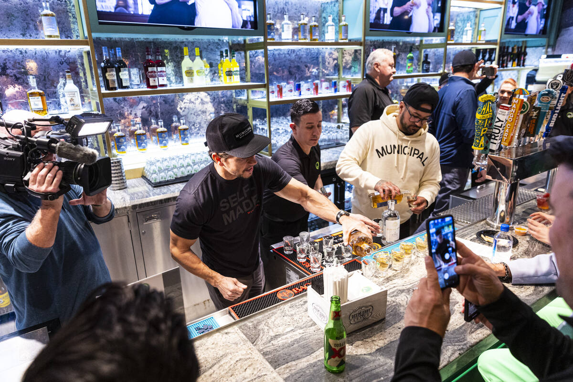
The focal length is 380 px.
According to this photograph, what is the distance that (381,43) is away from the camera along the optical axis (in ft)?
17.1

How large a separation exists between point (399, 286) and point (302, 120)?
1565 mm

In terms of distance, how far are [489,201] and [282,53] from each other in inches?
113

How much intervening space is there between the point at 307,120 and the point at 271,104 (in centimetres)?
123

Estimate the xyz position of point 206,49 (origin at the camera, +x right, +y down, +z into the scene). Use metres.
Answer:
(-0.81, -1.44, 3.86)

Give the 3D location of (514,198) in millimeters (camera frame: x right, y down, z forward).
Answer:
(1248, 41, 2082)

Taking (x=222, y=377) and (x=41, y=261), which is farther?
(x=41, y=261)

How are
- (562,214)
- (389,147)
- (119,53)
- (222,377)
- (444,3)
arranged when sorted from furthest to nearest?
1. (444,3)
2. (119,53)
3. (389,147)
4. (222,377)
5. (562,214)

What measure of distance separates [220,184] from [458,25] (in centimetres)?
583

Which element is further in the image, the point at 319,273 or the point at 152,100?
the point at 152,100

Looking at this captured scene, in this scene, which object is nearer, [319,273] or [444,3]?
[319,273]

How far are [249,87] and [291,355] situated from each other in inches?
119

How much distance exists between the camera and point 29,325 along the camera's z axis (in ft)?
5.30

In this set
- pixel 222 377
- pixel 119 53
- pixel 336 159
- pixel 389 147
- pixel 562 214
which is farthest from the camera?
pixel 336 159

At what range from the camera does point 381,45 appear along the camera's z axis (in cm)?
523

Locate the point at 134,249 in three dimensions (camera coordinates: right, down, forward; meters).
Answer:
(-1.18, 0.45, 2.95)

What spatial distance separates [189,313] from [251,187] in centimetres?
175

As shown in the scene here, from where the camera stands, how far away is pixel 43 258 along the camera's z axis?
144 cm

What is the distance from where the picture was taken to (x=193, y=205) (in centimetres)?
186

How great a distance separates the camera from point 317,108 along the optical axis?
112 inches

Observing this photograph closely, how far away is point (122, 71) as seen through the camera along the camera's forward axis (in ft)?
10.5

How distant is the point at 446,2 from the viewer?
16.9 feet

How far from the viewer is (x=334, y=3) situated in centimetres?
454
